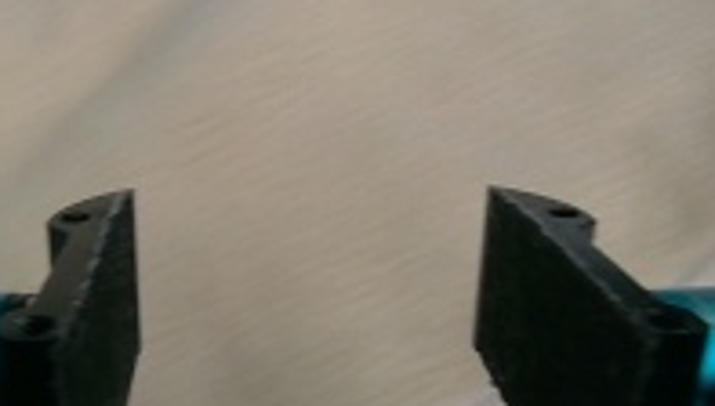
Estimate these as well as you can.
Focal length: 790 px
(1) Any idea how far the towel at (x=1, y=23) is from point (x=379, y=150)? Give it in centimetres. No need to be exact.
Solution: 11
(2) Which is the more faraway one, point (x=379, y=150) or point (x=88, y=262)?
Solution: point (x=379, y=150)
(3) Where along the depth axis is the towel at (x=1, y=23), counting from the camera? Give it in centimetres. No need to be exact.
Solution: 20
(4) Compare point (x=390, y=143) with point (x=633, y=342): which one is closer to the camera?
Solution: point (x=633, y=342)
